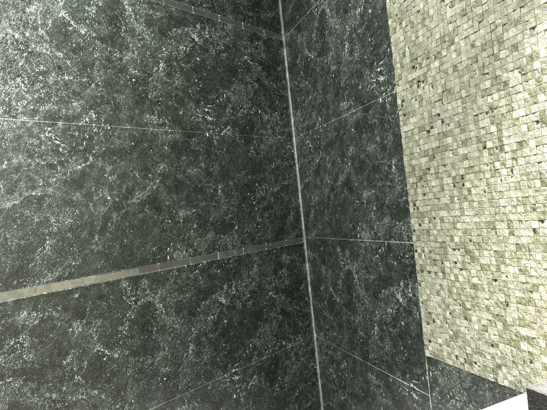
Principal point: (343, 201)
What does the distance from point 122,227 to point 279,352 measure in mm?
1037

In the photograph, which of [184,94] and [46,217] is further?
[184,94]

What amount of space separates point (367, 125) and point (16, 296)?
4.42 ft

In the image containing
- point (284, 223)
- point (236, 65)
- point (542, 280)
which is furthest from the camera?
point (284, 223)

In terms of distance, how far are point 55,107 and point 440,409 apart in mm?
1699

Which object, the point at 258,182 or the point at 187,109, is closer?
the point at 187,109

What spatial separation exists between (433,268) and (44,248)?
4.27 feet

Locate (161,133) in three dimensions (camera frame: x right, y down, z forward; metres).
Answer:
(-0.76, -0.28, 1.94)

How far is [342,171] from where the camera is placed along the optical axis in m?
2.11

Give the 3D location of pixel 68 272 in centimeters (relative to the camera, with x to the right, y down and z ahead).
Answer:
(-95, 25, 161)

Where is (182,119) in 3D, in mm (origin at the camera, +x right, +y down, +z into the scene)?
(-700, -355, 2029)

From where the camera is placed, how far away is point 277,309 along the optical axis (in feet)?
7.83

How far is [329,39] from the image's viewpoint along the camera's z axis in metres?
2.10

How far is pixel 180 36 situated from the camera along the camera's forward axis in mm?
2057

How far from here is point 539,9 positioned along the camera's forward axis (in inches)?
43.8

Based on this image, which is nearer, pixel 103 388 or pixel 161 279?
pixel 103 388

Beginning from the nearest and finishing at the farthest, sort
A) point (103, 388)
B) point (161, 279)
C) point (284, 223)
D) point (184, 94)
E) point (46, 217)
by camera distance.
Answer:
point (46, 217)
point (103, 388)
point (161, 279)
point (184, 94)
point (284, 223)

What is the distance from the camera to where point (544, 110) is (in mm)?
1129

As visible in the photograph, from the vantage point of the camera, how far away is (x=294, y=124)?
8.45 feet

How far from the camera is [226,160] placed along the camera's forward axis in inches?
86.8

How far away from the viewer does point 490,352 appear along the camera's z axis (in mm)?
1368

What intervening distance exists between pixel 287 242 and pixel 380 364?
32.9 inches

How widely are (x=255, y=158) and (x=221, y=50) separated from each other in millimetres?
541
